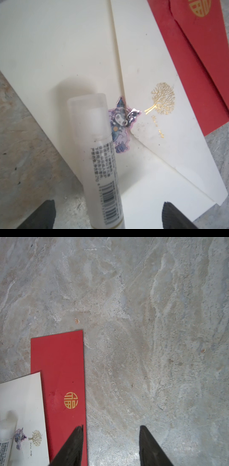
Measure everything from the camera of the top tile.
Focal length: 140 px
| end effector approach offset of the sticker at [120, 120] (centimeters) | 4 |
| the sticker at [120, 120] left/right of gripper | right |
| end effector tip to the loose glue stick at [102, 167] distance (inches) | 1 |
